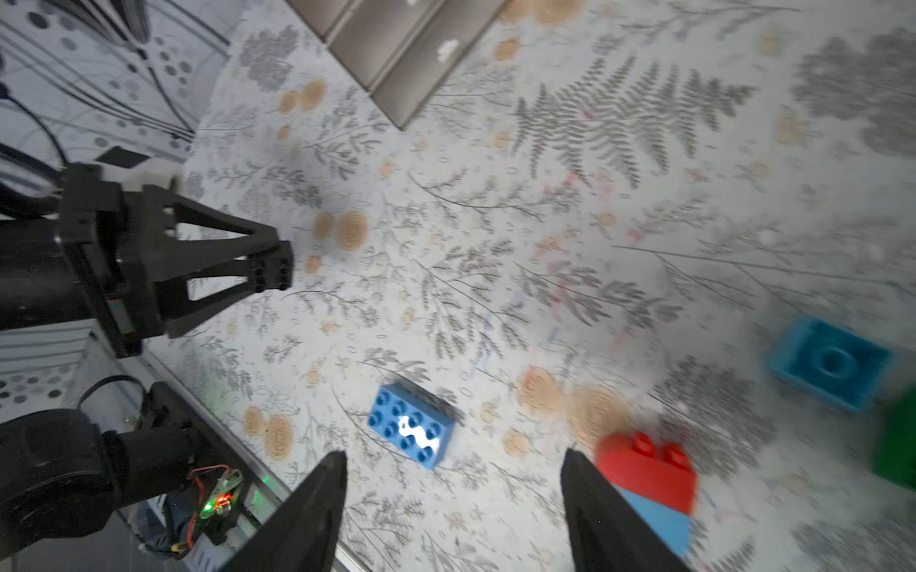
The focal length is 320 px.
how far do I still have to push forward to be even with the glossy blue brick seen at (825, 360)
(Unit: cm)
6.6
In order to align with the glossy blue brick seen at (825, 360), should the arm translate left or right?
right
